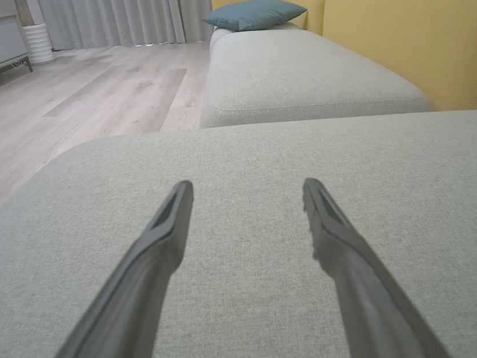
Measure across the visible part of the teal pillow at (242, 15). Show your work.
Physical size ≈ 59.9 cm
Edge pixels: (208, 18), (305, 10)
Size in the image = √((305 - 208)² + (18 - 10)²) = 97 px
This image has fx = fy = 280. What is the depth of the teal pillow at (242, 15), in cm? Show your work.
Distance from the camera = focal length · physical size / size in the image = 280 · 59.9 / 97 = 172.9 cm
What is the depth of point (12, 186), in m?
0.994
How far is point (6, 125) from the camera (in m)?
1.491
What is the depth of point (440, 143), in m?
0.361
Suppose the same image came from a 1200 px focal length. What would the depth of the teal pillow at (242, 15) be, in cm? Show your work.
Distance from the camera = focal length · physical size / size in the image = 1200 · 59.9 / 97 = 741.0 cm
